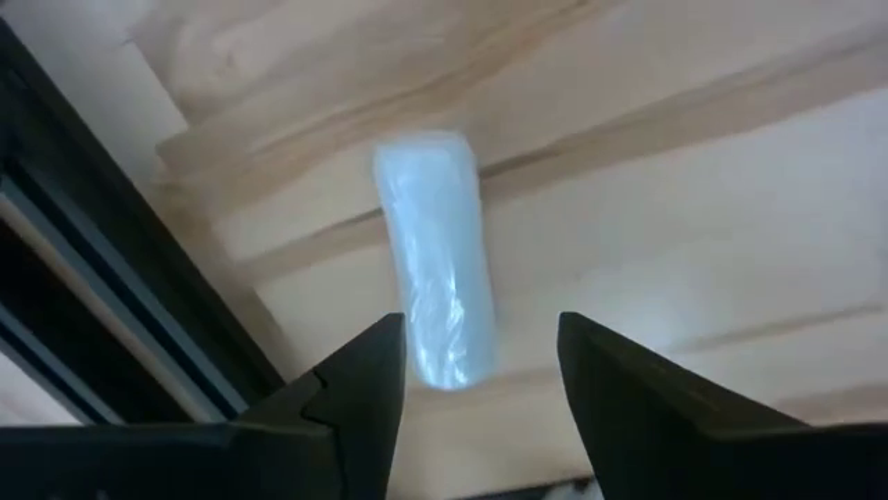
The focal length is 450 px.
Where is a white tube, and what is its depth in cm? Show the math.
Position in the image: (436, 295)
Edges: (395, 269), (484, 252)
Apparent size = √((484 − 395)² + (269 − 252)²) = 91 px
True size ≈ 2.4 cm
Depth = focal length × true size ÷ apparent size = 450 × 2.4 ÷ 91 = 11.9 cm
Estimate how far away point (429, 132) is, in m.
0.122
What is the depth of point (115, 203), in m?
0.130
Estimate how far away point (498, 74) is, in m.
0.114
